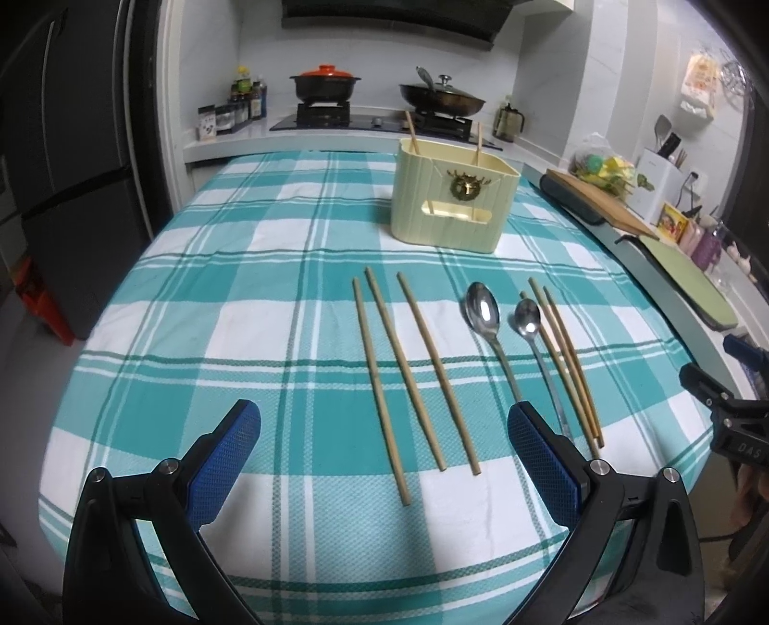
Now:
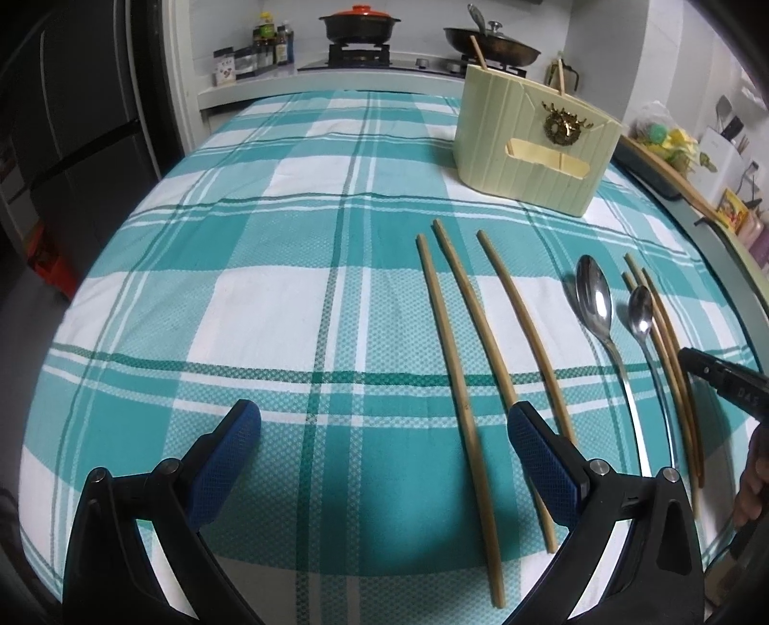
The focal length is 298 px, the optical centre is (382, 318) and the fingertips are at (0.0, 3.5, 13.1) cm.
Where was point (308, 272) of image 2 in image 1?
[281, 304]
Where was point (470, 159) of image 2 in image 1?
[397, 218]
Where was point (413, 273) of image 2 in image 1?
[349, 303]
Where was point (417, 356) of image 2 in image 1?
[348, 351]
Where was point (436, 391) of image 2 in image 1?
[359, 370]
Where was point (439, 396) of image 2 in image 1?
[360, 372]
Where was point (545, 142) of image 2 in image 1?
[452, 200]
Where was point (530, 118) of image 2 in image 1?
[439, 184]
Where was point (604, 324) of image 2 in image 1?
[491, 328]
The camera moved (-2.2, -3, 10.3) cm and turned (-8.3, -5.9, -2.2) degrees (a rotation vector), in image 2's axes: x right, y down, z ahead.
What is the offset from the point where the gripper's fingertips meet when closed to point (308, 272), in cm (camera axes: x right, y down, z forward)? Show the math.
Match in image 1: (281, 304)
Lens distortion: small
Without the rotation = (281, 304) rotated by (8.3, 5.9, 2.2) degrees = (314, 258)
Disparity in y = 258 - 272 = -14 px
Pixels from centre = 258 - 318 = -60 px
Depth = (focal length * move down - pixels from centre * move ahead) / disparity = (298 * (-3) - (-60) * 10.3) / (-14) = (-894 - (-618)) / (-14) = -276 / (-14) = 19.7 cm
Right of the camera = (x - centre x) * depth / focal length = (308 - 382) * 19.7 / 298 = -4.9 cm
Down from the camera = (y - centre y) * depth / focal length = (272 - 318) * 19.7 / 298 = -3.0 cm
From the fingertips = (right, down, depth) - fingertips = (-4.9, -3.0, 19.7) - (0.0, 3.5, 13.1) = (-4.9, -6.5, 6.6) cm
Between the fingers? no
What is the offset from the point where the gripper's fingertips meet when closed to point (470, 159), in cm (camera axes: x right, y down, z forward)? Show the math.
Match in image 1: (397, 218)
Lens distortion: too large to triangulate
Depth ≈ 25.4 cm
Right of the camera ≈ 8.7 cm
Down from the camera ≈ -15.6 cm
From the fingertips = (right, down, depth) - fingertips = (8.7, -15.6, 25.4) - (0.0, 3.5, 13.1) = (8.7, -19.1, 12.3) cm
Between the fingers? no
